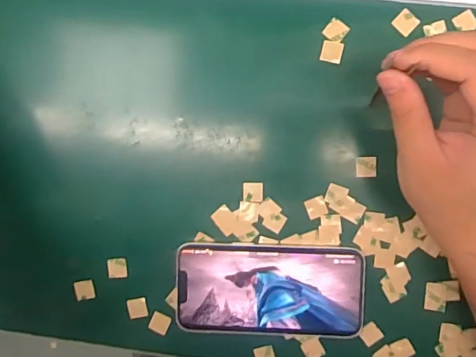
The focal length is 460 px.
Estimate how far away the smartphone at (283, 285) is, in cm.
36.3
